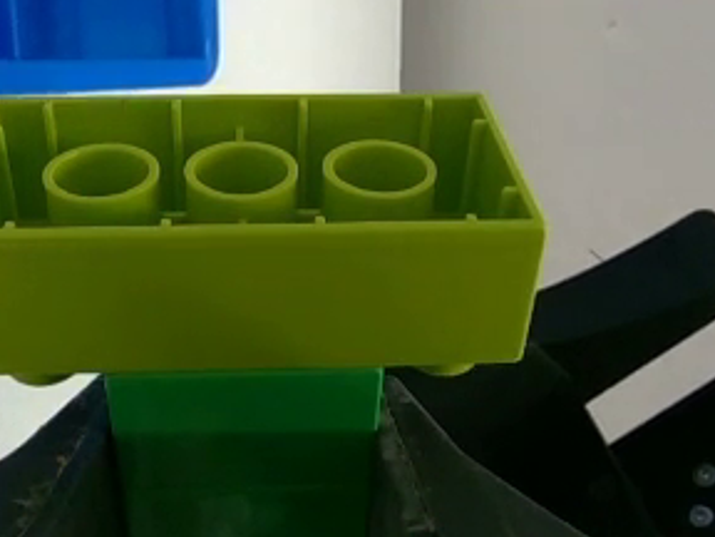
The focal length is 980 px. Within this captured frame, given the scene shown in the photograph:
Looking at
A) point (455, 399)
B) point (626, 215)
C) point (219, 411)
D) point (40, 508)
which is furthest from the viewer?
point (626, 215)

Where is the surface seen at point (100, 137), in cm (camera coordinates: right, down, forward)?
(-3.2, -1.6, 12.0)

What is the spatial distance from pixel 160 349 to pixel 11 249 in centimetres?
2.0

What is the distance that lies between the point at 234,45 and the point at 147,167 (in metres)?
0.461

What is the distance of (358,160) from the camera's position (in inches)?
4.63

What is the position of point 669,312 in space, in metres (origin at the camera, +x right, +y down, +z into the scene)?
(0.067, 0.009, 0.214)

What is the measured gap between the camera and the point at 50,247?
0.098 metres

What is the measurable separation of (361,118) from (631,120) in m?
0.673

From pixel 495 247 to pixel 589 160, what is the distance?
69.4 centimetres

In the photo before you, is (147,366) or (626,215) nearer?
(147,366)

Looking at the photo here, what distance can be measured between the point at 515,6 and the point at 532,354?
2.050 ft

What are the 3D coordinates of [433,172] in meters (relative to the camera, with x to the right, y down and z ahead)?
(0.009, -0.011, 0.113)

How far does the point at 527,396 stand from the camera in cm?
21.3

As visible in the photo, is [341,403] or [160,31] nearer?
[341,403]

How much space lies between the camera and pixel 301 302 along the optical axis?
106 millimetres

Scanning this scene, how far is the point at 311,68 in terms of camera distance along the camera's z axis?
639 mm

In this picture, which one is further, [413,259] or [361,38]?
[361,38]

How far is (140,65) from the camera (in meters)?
0.348

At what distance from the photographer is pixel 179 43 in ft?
1.275

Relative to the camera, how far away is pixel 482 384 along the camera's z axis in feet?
0.680

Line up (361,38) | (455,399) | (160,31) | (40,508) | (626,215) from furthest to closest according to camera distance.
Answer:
(626,215) > (361,38) > (160,31) > (455,399) > (40,508)

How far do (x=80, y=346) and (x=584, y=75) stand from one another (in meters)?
0.710

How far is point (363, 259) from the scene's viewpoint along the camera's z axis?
0.339ft
